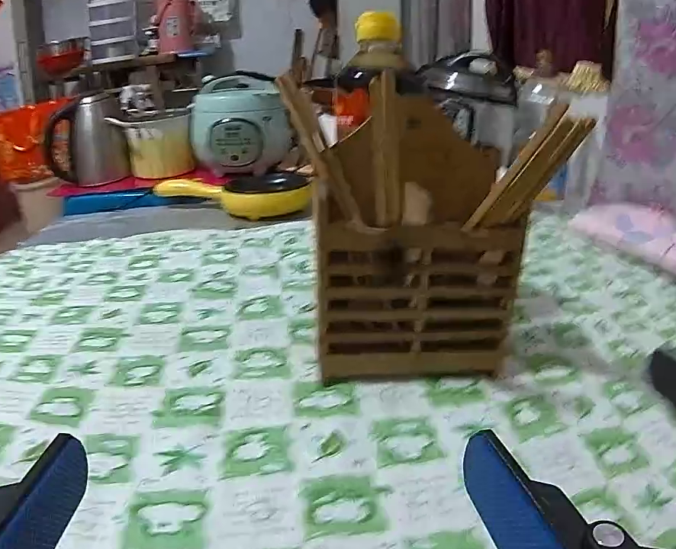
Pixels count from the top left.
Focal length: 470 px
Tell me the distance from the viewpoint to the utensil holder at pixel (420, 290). The utensil holder at pixel (420, 290) sits about 31.2 cm away.
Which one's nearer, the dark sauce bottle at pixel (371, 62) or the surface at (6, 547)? That would be the surface at (6, 547).
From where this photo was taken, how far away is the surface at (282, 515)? It's 21.9 cm away.
